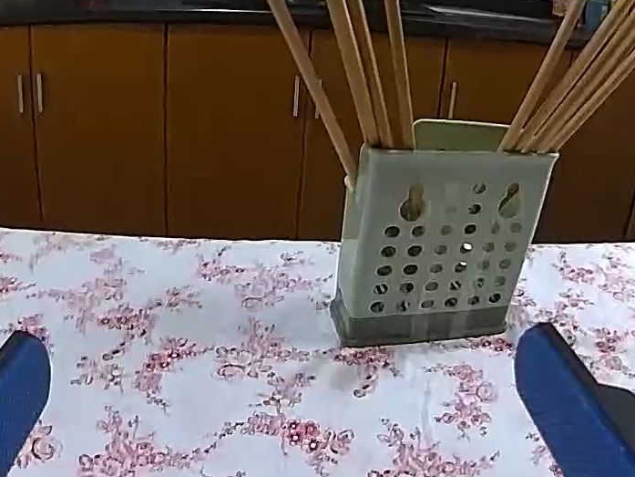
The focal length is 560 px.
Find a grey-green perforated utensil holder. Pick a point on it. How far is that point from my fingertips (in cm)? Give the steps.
Where the fingertips would meet: pixel (282, 318), depth ≈ 13.1 cm
Grey-green perforated utensil holder: pixel (439, 222), depth ≈ 34.2 cm
Forward = object depth - fingertip depth = 34.2 - 13.1 = 21.1 cm
Right of the fingertips ≈ 9.8 cm
Down from the fingertips ≈ -0.3 cm
Total distance = sqrt(forward^2 + right^2 + down^2) = sqrt(21.1^2 + 9.8^2 + (-0.3)^2) = 23.3 cm
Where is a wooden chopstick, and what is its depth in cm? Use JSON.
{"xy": [404, 119], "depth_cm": 30.9}
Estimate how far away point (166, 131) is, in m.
1.502
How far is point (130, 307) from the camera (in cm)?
38.7
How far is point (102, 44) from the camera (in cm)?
140.3
